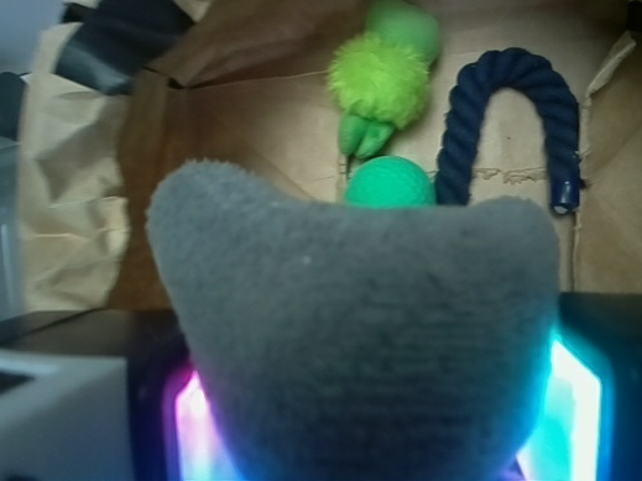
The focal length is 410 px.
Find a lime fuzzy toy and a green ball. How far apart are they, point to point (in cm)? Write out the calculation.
Lime fuzzy toy: pixel (377, 79), depth ≈ 17.4 cm
Green ball: pixel (389, 186), depth ≈ 16.9 cm
Gap in the image plane ≈ 4.6 cm
Depth gap = 17.4 - 16.9 = 0.5 cm
Distance = sqrt(gap in the image plane^2 + depth gap^2) = sqrt(4.6^2 + 0.5^2) = 4.6 cm
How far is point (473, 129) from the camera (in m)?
0.19
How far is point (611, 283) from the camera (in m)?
0.19
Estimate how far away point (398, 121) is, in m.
0.18
